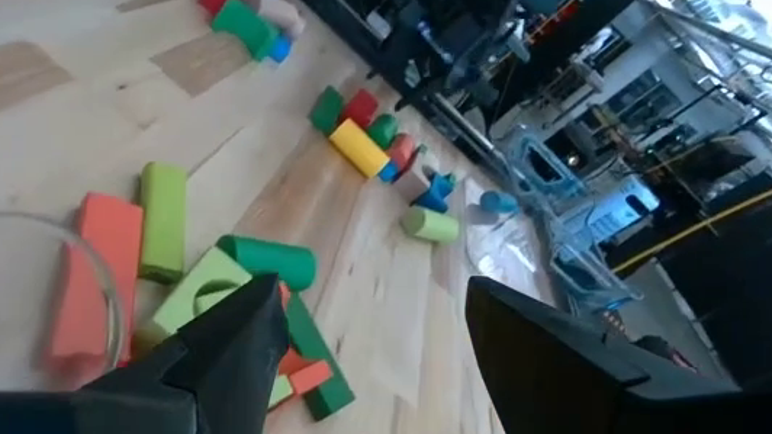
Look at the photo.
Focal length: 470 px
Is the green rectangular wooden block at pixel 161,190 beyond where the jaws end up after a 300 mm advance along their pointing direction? nope
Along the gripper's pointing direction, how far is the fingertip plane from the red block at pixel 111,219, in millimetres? 124 mm
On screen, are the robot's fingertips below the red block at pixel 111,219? yep
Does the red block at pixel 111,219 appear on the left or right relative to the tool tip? left
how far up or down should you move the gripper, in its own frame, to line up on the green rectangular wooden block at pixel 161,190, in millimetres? down: 29 mm
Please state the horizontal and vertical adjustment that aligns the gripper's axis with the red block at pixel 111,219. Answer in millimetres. left: 125 mm, down: 32 mm
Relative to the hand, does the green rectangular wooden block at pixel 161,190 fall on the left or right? left
